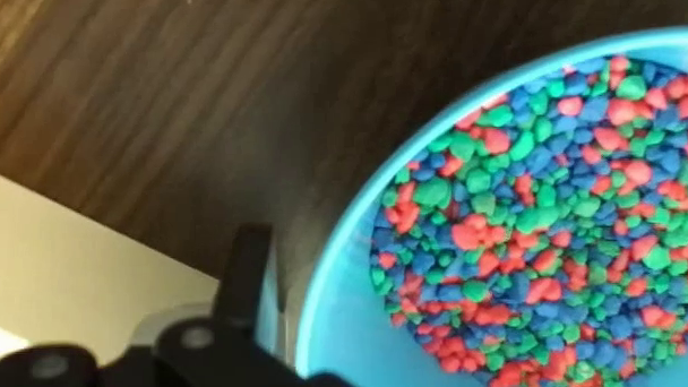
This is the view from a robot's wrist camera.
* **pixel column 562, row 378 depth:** 292 mm.
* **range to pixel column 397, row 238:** 261 mm.
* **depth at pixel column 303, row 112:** 248 mm.
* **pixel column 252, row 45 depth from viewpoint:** 236 mm.
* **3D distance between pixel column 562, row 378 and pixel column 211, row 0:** 175 mm.
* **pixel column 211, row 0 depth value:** 229 mm.
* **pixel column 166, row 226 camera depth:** 265 mm.
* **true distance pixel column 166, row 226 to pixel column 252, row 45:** 67 mm.
